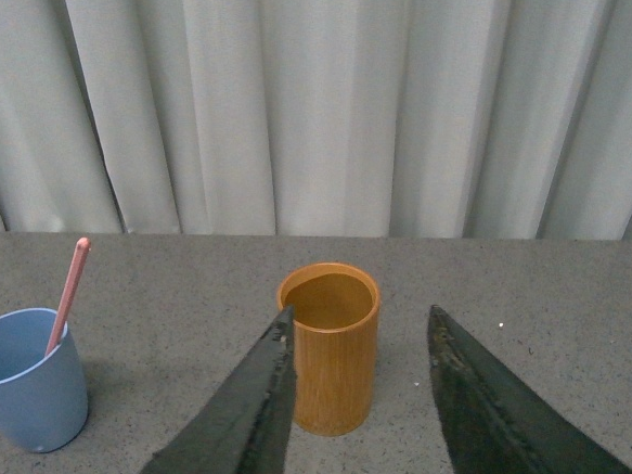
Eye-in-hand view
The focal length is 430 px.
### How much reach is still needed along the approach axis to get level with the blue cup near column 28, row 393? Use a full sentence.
To be level with the blue cup near column 28, row 393, the gripper must still advance 13.0 cm.

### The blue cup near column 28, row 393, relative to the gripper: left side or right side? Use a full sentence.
From the hand's current position, the blue cup near column 28, row 393 is to the left.

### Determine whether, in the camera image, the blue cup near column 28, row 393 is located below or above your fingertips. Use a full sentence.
In the camera image, the blue cup near column 28, row 393 is below the fingertips.

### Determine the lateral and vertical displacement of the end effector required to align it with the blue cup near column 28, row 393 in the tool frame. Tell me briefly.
Shift 21.9 cm to the left and 19.7 cm down.

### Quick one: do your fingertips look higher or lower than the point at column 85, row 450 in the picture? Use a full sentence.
The fingertips are higher in the picture.

